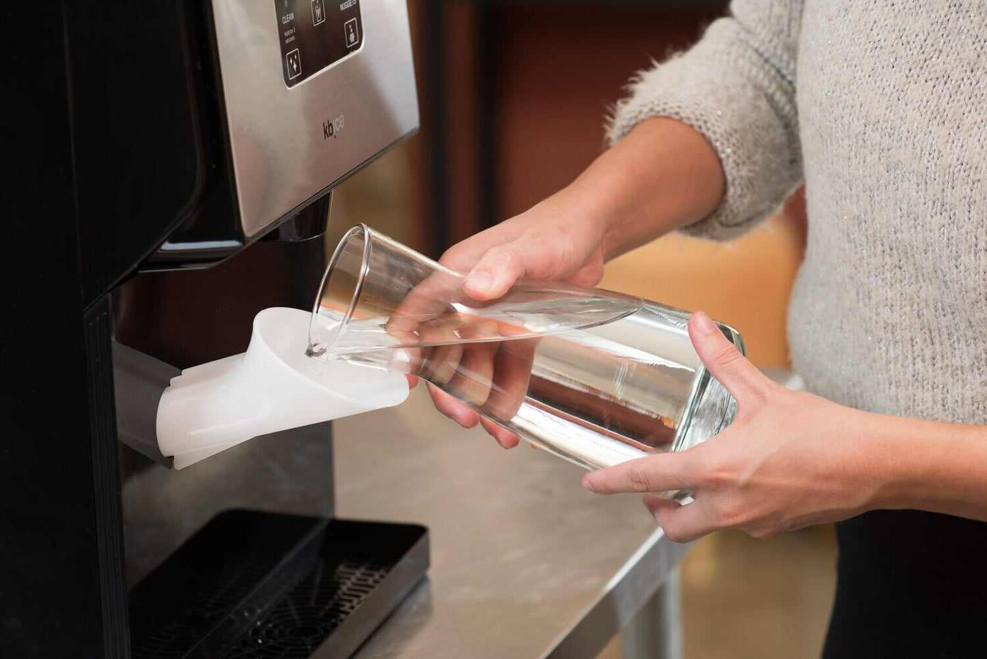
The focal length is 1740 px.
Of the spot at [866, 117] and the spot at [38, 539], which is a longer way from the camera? the spot at [866, 117]
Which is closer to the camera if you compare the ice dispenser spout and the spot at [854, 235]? the ice dispenser spout
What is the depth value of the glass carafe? about 1030 mm
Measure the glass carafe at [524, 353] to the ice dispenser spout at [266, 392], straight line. about 163 mm
